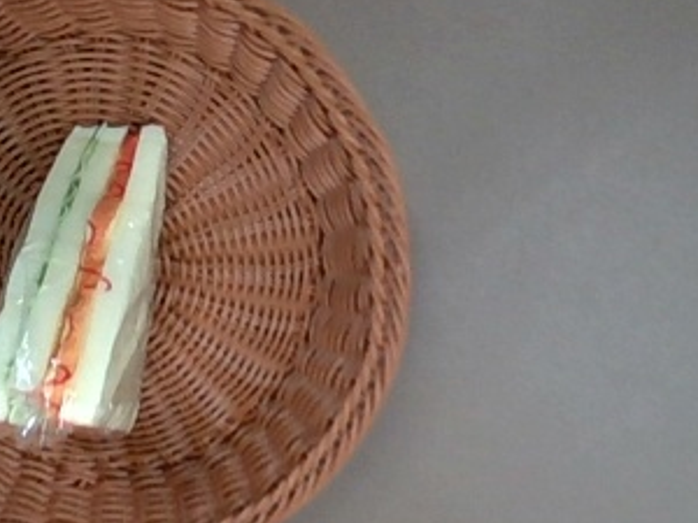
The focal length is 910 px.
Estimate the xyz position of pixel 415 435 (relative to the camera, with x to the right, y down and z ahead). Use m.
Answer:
(0.034, 0.092, 0.476)

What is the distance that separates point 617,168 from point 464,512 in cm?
19.2

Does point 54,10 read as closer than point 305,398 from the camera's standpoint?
Yes

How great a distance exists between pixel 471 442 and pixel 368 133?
0.182 meters

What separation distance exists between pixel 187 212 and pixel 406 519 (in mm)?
202

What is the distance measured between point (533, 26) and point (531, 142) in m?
0.054

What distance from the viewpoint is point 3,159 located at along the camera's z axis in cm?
42.2

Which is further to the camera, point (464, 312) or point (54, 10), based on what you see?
point (464, 312)

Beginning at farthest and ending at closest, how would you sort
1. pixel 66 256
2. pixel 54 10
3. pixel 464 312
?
pixel 464 312, pixel 54 10, pixel 66 256

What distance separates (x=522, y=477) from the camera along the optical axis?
48.3cm

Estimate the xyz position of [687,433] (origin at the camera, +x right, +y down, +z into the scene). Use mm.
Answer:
(172, 89, 484)

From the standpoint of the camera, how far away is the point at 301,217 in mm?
437

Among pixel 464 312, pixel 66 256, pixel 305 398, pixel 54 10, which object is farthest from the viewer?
pixel 464 312

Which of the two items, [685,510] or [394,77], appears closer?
[394,77]

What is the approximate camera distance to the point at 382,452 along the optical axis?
0.476 meters

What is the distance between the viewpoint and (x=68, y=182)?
1.269 ft

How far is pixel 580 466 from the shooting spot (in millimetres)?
484

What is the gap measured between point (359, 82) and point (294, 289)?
4.09 inches

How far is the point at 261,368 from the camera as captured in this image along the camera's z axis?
448mm

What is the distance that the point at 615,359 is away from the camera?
0.474 m

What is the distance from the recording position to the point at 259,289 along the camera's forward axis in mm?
440

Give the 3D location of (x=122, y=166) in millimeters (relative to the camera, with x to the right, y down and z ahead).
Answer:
(-101, -42, 393)

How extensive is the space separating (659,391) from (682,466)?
0.043 m
